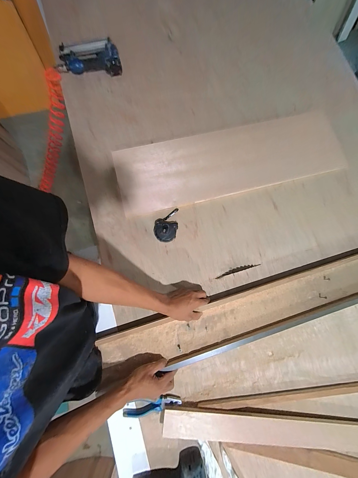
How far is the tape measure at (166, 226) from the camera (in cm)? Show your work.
Edges: (171, 211), (171, 241)
Physical span ≈ 10.1 cm
Span in pixels = 241 - 211 = 30 px
Focal length ≈ 180 px
Depth = focal length · physical span / span in pixels = 180 · 10.1 / 30 = 60.6 cm
